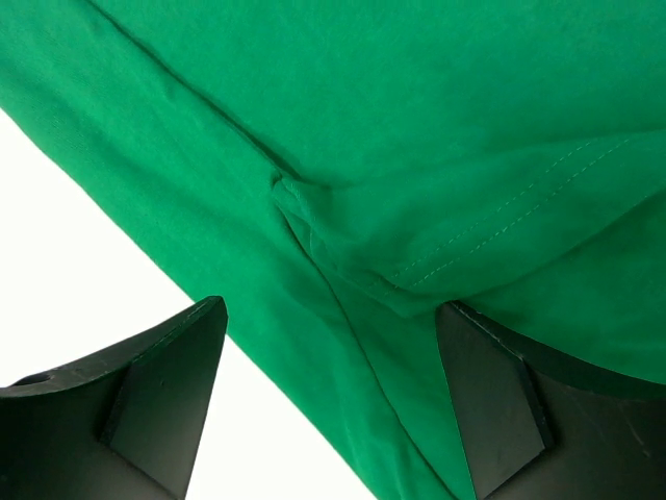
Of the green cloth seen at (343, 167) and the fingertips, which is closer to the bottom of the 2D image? The fingertips
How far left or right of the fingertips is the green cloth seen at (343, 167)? Right by 5 millimetres
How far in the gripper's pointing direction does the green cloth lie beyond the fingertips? 39 millimetres
